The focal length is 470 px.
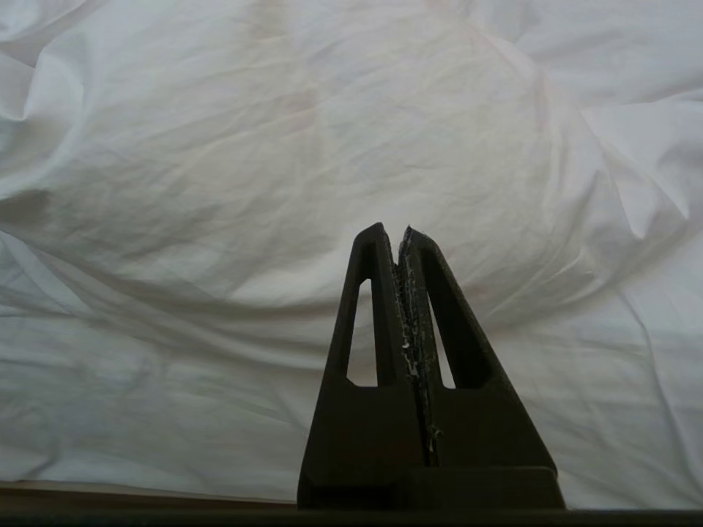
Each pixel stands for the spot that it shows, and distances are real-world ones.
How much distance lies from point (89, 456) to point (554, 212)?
0.47m

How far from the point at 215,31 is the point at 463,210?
0.15 metres

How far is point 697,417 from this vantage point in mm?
343

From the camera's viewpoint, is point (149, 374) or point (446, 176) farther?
point (149, 374)

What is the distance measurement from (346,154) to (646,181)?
205mm

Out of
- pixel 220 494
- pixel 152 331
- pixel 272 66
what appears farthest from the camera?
pixel 220 494

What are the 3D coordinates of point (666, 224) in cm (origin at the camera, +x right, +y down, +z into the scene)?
(20.6, -2.6, 30.4)

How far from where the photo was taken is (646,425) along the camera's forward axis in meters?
0.35

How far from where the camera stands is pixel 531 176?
261mm

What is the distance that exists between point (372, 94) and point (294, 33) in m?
0.05

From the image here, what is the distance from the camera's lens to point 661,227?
30.1cm

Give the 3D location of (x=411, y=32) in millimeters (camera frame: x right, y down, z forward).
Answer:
(33, -127, 259)

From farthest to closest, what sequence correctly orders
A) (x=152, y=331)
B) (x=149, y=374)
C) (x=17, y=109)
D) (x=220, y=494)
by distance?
1. (x=220, y=494)
2. (x=149, y=374)
3. (x=152, y=331)
4. (x=17, y=109)

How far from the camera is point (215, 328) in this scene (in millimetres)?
282

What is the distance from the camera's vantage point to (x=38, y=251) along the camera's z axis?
1.040 feet

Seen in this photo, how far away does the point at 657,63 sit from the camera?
35.7cm

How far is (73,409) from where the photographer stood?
0.42 m

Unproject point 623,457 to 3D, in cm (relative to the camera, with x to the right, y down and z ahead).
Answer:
(21.7, 15.5, 37.0)

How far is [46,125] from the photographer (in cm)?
18.7

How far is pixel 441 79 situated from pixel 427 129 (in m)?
0.03

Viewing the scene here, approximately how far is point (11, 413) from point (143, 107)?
385 millimetres

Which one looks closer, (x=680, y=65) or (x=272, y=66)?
(x=272, y=66)

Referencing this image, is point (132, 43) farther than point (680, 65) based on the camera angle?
No
